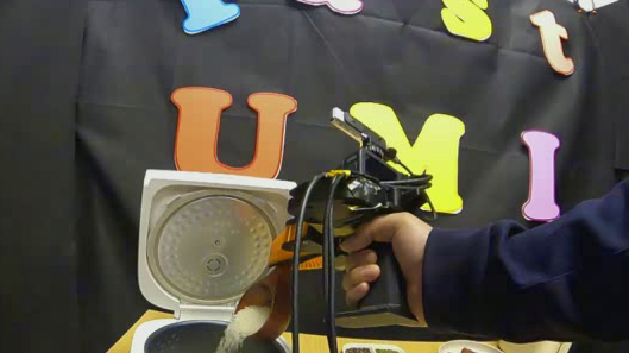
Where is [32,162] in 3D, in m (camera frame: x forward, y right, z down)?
(0.636, -0.581, -0.049)

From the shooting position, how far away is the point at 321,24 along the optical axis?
0.919m

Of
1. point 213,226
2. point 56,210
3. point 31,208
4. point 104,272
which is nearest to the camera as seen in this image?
point 213,226

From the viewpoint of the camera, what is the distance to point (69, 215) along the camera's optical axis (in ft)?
2.428

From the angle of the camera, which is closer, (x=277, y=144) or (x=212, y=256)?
(x=212, y=256)

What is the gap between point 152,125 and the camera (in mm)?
833

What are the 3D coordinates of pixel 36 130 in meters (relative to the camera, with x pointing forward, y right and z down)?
(0.644, -0.576, -0.131)

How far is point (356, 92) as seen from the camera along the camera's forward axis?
0.925 m

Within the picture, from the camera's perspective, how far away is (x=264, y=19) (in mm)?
898

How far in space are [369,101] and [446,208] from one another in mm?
354

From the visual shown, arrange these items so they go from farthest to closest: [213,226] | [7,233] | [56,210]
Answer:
[56,210], [7,233], [213,226]

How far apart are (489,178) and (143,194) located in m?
0.876

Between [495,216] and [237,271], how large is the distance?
760mm

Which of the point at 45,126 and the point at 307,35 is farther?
the point at 307,35

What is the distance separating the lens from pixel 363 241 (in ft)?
1.003

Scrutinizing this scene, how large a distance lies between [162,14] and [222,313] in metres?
0.832

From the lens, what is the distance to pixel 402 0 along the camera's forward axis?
37.45 inches

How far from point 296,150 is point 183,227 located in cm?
46.4

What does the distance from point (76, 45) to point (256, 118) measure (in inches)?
19.45

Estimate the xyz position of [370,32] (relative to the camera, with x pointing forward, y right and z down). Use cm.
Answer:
(93.7, 17.3, -42.2)

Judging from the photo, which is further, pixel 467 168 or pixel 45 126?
pixel 467 168

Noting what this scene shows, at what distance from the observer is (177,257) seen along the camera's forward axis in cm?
48.3

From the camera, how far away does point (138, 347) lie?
14.30 inches
